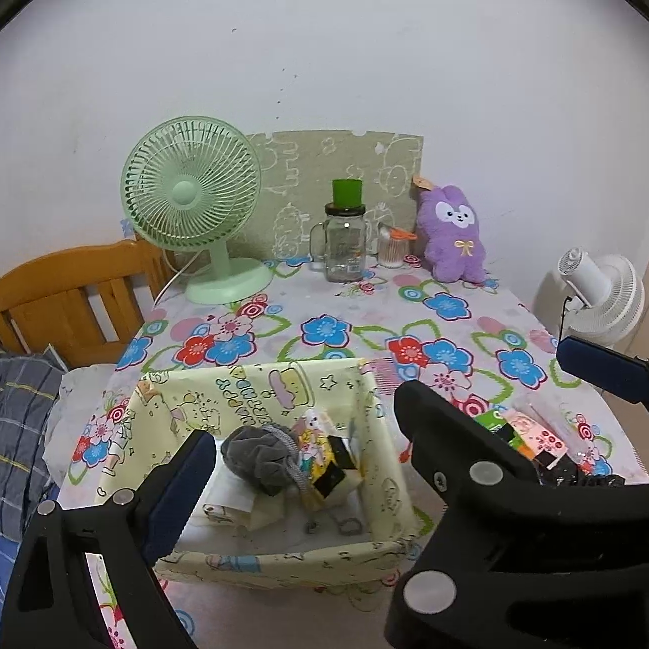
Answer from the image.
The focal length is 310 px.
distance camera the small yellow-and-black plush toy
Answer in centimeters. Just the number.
22.8
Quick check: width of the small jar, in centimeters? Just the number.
7.1
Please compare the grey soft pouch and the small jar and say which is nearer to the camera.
grey soft pouch
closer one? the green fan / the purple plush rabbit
green fan
